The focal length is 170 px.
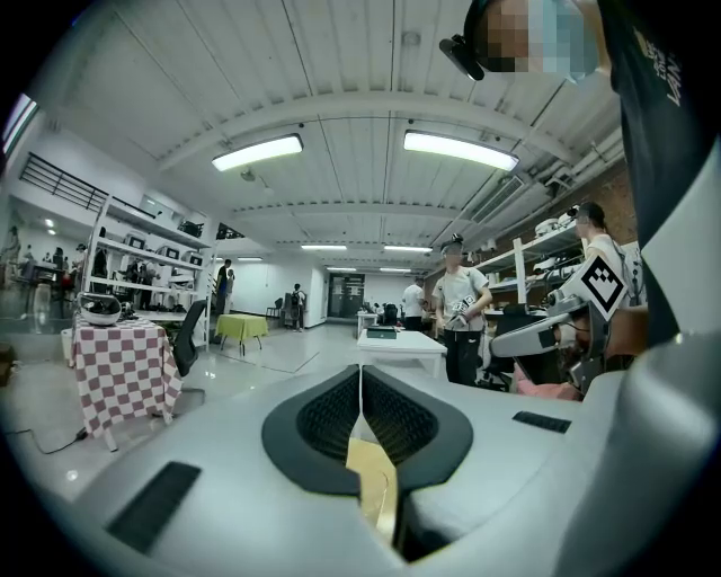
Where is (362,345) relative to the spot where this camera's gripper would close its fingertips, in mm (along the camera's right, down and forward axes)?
(-1, 368, 1036)

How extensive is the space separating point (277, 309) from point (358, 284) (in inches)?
107.48

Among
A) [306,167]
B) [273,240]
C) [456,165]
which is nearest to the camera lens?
[456,165]

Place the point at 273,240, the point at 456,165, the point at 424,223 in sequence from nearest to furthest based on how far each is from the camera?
the point at 456,165 → the point at 424,223 → the point at 273,240

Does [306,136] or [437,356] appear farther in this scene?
[306,136]

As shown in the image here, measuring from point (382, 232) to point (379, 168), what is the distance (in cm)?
223.8

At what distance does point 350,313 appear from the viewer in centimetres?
533.5

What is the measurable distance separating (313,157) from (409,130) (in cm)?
138.5

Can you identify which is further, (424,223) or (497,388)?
(424,223)

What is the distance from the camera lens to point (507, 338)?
17.0cm

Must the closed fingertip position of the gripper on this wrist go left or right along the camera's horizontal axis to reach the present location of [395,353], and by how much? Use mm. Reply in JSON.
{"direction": "right", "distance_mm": 233}

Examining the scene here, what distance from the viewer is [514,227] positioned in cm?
259.3

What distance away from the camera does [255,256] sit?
16.656 ft

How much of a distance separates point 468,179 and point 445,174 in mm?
398

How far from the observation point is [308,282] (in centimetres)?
513.0

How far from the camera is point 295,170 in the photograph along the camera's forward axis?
224.1 cm

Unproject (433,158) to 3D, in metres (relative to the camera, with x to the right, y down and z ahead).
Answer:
(0.982, -1.731, 1.911)

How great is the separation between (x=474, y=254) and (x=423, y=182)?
200.7 cm

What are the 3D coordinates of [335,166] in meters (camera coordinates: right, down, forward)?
(-0.381, -1.745, 2.194)

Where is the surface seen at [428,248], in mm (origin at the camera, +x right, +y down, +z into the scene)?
(1821, -986, 4370)

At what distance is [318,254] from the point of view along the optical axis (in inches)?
202.19

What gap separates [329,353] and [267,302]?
304.3cm

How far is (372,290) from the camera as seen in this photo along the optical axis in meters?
5.29

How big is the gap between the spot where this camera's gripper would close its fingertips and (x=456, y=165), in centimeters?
286.6

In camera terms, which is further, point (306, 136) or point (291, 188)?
point (291, 188)

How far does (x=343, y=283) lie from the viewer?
533.9 cm

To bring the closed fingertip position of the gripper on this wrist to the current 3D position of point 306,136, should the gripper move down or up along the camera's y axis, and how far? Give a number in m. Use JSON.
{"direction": "up", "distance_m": 1.869}
